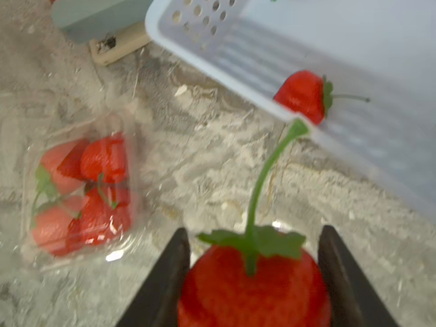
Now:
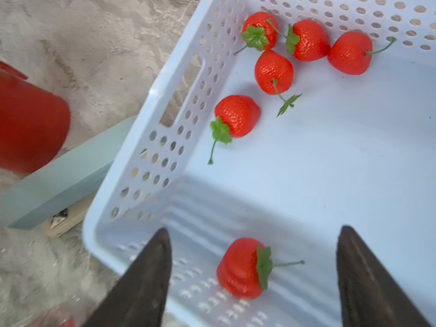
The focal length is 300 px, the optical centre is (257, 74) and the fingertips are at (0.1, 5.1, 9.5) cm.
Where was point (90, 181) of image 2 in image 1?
out of view
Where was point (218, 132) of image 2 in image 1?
out of view
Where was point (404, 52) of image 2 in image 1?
out of view
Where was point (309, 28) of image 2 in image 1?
out of view
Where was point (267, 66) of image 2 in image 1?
out of view
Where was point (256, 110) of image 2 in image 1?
out of view
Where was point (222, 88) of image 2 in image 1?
out of view
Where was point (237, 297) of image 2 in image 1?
[299, 113]
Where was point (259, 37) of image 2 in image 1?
out of view
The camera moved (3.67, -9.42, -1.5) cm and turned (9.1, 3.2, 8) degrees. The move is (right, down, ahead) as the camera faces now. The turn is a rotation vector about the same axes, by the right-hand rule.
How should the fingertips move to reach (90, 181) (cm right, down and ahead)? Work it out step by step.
Same point in image 1: out of view, so can't triangulate
Depth by eye ≈ 27.8 cm
Right of the camera ≈ -15.4 cm
Down from the camera ≈ 9.3 cm
Offset = (right, down, depth) - fingertips = (-15.4, 9.3, 27.8) - (0.1, 5.1, 9.5) = (-15.5, 4.2, 18.3) cm
If I closed now, would that point be between the fingertips? no
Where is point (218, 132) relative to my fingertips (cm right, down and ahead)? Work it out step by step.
Same point in image 1: out of view, so can't triangulate
Depth by eye ≈ 28.1 cm
Right of the camera ≈ -3.6 cm
Down from the camera ≈ 5.0 cm
Offset = (right, down, depth) - fingertips = (-3.6, 5.0, 28.1) - (0.1, 5.1, 9.5) = (-3.7, -0.1, 18.6) cm
If I closed now, would that point be between the fingertips? no
